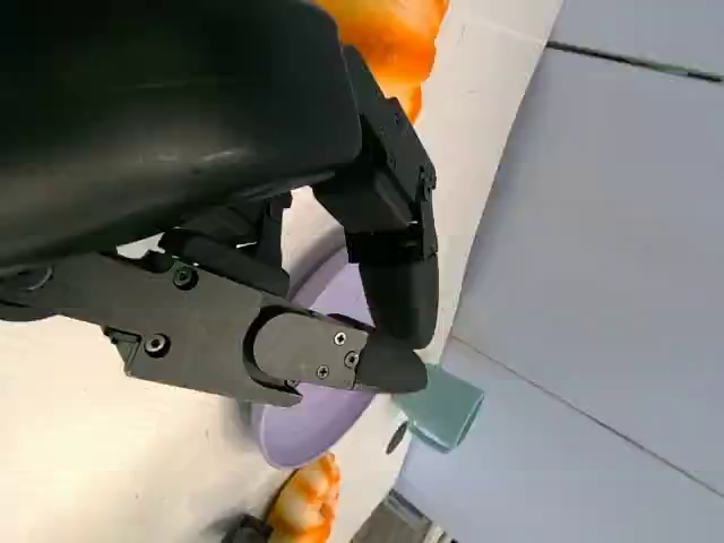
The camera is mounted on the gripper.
[request] Could you estimate how far the plate at <300, 425> is from the camera? In cm, please. Tell me briefly.
[reply] 36 cm or so.
[request] Which sits in front relative to the camera, the surface at <604, 496> or the surface at <664, 330>? Tell me briefly.
[reply] The surface at <664, 330> is nearer.
[request] Estimate the camera's range to the surface at <2, 386>. In cm, please. Tell me briefly.
[reply] 16 cm, roughly.
[request] Depth estimate for the surface at <479, 106>, please. In cm, please. Tell me briefly.
[reply] It's roughly 39 cm from the lens.
[request] Find the distance between the surface at <690, 381> and the camera. In cm, please. Tell me briefly.
[reply] Depth: 47 cm.
[request] Quick one: depth of the surface at <562, 112>? In cm, please. Tell me briefly.
[reply] 48 cm, roughly.
